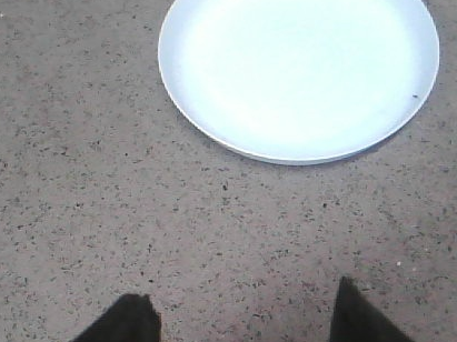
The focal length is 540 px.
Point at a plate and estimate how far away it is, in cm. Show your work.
Location: (299, 66)
Edge pixels: (159, 65), (438, 65)
Size in pixels = 438 - 159 = 279 px
True size ≈ 18.0 cm
Distance from the camera = focal length · true size / size in pixels = 540 · 18.0 / 279 = 34.8 cm
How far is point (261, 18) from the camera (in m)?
0.39
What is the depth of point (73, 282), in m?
0.31
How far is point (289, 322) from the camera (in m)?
0.29
